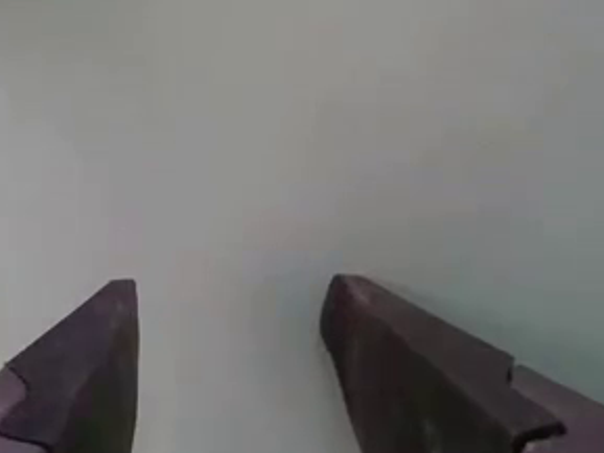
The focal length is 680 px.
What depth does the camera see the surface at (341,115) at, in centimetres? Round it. 11 centimetres.
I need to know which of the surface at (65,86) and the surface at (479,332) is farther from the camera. The surface at (65,86).
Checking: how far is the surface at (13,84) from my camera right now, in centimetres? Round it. 15 centimetres.
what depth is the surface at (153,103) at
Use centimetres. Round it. 13 centimetres.
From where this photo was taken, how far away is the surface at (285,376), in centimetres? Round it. 12 centimetres.
